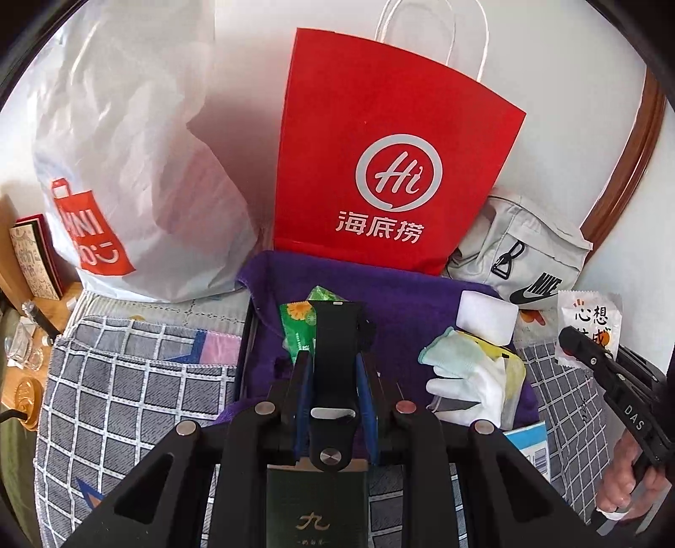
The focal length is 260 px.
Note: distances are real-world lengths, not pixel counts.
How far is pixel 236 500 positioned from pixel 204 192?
8.25 inches

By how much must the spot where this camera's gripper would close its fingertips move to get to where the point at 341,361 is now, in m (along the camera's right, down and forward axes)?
(0.004, -0.003, -0.011)

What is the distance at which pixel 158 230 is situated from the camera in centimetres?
15.2

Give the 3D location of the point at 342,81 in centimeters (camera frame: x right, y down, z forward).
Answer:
(0.7, -16.4, 15.1)

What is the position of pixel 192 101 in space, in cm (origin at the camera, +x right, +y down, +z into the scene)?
(-9.7, -13.2, 12.3)

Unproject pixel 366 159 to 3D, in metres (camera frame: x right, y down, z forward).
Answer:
(0.030, -0.119, 0.208)

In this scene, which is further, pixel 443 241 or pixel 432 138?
pixel 443 241

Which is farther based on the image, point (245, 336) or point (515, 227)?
point (515, 227)

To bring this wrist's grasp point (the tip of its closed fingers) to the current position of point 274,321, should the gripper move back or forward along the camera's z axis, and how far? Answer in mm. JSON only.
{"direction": "forward", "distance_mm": 129}

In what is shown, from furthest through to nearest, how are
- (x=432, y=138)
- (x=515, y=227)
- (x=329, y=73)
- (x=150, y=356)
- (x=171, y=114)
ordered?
(x=515, y=227), (x=150, y=356), (x=432, y=138), (x=329, y=73), (x=171, y=114)

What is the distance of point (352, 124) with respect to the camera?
0.182 m

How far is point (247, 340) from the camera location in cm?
23.2

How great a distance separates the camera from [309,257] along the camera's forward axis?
0.293 m

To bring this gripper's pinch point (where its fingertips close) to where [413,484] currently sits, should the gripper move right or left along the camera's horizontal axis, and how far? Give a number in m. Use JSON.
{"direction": "right", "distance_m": 0.019}

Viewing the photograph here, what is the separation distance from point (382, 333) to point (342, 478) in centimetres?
17.3

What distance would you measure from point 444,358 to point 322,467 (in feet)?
0.584

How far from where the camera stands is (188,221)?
177 mm

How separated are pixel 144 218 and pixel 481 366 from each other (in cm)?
30.6

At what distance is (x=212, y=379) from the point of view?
8.62 inches

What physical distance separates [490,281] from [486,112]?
243mm

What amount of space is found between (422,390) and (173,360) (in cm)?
26.0

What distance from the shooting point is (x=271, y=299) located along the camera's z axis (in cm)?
27.1

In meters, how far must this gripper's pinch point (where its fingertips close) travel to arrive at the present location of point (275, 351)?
0.126

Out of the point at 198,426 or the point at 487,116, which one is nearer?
the point at 198,426

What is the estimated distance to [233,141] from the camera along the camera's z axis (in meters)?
0.265

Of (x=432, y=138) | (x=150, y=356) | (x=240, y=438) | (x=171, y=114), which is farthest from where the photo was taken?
(x=150, y=356)

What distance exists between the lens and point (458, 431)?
0.070 m
